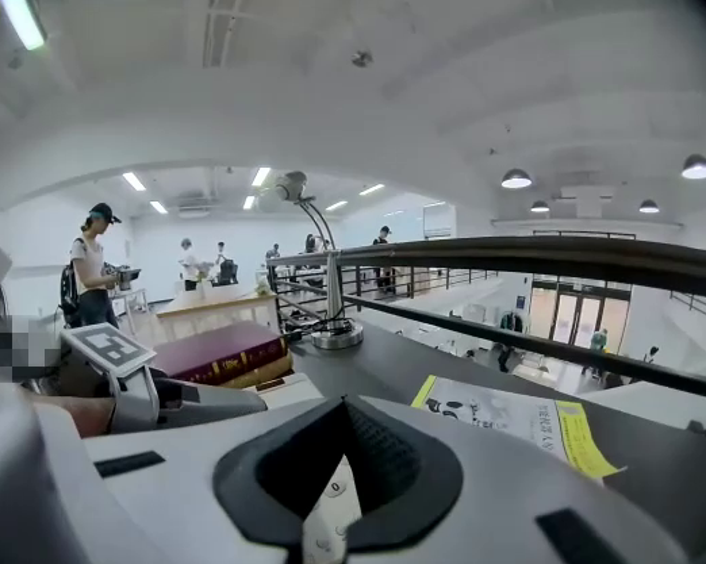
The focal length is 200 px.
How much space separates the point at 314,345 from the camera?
0.526 m

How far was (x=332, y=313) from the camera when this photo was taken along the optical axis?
54.4cm

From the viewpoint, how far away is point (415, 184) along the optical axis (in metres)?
3.591

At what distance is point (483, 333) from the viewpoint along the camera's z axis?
0.463 m

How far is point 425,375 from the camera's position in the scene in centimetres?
35.8

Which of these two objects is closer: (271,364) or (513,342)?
(271,364)

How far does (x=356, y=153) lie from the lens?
279.7 cm

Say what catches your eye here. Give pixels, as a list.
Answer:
- keypad (321, 520)

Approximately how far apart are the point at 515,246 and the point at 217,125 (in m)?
2.852

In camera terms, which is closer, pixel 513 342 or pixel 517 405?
pixel 517 405

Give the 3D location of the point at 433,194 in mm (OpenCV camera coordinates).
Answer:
(1652, -1820, 3910)

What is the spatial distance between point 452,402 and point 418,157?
166.57 inches

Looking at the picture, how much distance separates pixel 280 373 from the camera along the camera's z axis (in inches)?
14.76

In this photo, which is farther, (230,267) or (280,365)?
(230,267)

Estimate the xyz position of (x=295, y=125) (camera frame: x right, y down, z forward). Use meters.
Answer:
(-0.714, -2.022, 2.221)

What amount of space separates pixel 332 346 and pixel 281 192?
1.238 feet

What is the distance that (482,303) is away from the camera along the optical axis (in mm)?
6726

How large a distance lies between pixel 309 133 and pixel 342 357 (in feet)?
9.545
